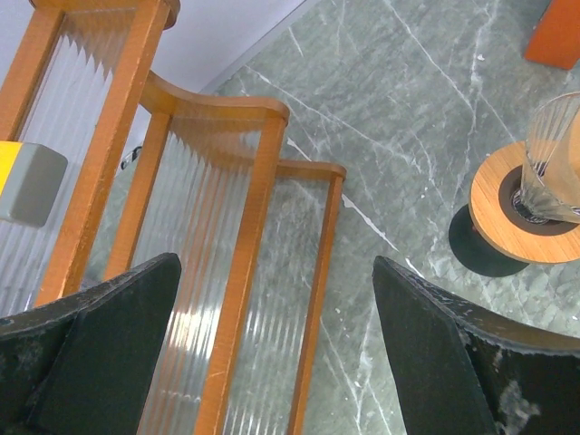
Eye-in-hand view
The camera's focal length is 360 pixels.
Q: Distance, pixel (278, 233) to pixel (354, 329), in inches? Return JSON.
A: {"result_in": 6.0}
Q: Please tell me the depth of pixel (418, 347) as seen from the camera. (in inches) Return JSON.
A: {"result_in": 4.0}
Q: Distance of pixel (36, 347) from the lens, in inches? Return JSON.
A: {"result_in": 2.7}
